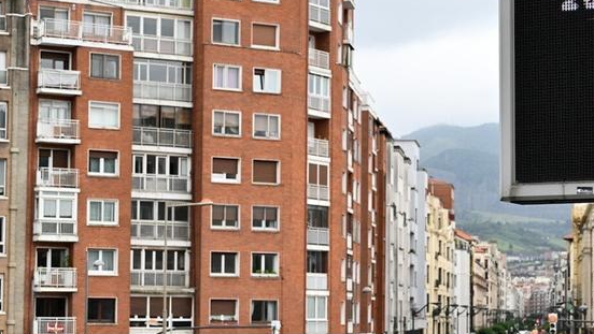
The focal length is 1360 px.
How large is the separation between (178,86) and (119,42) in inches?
154

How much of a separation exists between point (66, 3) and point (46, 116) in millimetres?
6558

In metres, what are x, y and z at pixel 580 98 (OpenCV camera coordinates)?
(2.11, -0.52, 10.04)

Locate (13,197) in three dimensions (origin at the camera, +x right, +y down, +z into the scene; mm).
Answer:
(-14118, 1531, 69791)

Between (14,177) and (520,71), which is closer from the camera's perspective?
(520,71)

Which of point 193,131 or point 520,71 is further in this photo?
point 193,131

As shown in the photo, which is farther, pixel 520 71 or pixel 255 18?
pixel 255 18

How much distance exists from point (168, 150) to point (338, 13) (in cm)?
1313

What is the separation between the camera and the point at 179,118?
2956 inches

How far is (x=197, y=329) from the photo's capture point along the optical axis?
70.0 metres

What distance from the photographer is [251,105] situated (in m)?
74.7

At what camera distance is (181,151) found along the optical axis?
245 ft

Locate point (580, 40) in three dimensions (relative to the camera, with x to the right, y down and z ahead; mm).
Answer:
(2123, -956, 10104)

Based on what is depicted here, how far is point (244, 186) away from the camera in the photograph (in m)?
74.2

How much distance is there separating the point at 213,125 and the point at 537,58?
63809 mm

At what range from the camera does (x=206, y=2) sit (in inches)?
2931

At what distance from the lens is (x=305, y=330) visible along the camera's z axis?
75246mm

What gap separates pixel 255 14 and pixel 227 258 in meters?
13.4

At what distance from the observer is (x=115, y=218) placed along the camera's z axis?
72.7 meters

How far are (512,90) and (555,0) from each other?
76cm

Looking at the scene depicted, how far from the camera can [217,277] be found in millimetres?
73532
